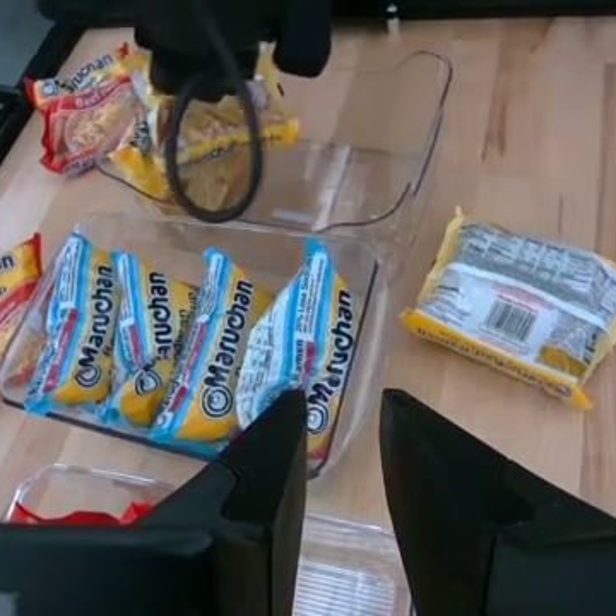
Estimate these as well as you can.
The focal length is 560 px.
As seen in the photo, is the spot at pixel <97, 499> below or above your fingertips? In the photo, the spot at pixel <97, 499> is below the fingertips.
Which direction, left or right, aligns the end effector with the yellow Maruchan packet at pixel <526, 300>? To reach the yellow Maruchan packet at pixel <526, 300>, the hand has to go right.
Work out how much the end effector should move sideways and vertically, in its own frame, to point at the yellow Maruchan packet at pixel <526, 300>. To line the gripper up with the yellow Maruchan packet at pixel <526, 300> in its own frame, it should move 151 millimeters to the right and 65 millimeters down.
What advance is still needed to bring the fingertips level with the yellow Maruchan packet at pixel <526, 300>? The yellow Maruchan packet at pixel <526, 300> lies ahead of the gripper tips, along the gripper axis, by 262 millimeters.
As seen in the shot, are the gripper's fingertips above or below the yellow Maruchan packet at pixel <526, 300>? The gripper's fingertips appear below the yellow Maruchan packet at pixel <526, 300> in the shot.
